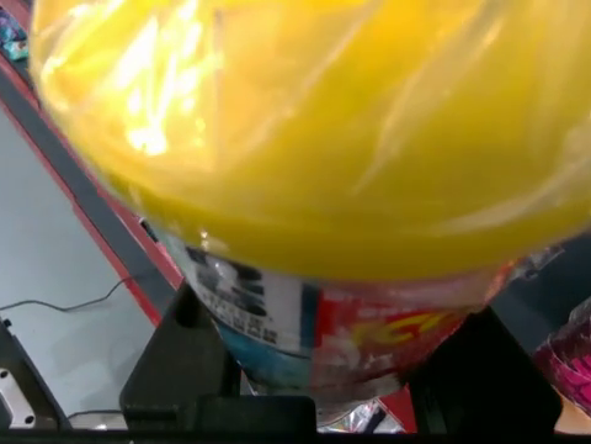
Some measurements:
range to pixel <5, 181> (metres)	1.5
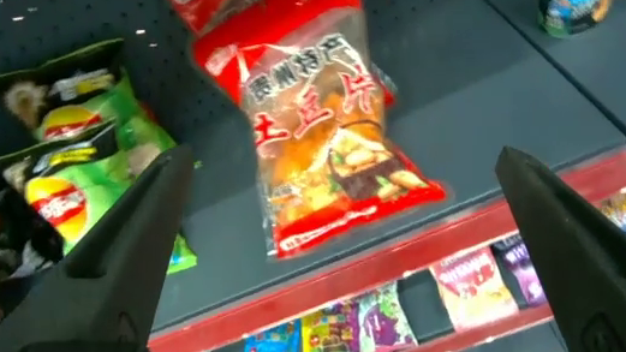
range to the red snack bag at pixel <319, 133> (metres)	0.4
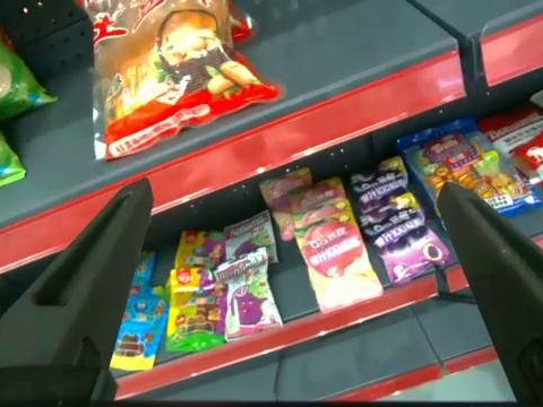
range to the flat sweet packets at pixel <333, 244> (metres)	0.7
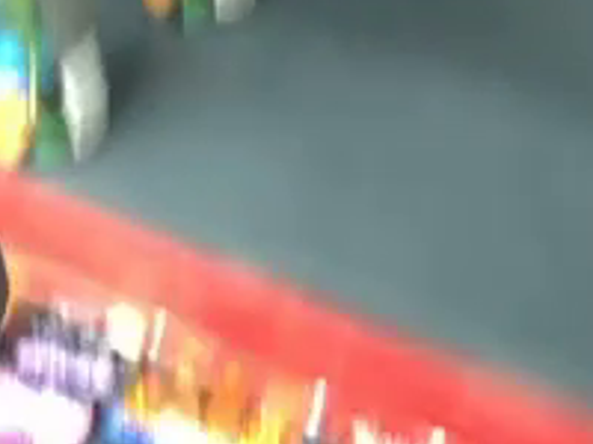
range to pixel <277, 196> (metres)	0.4
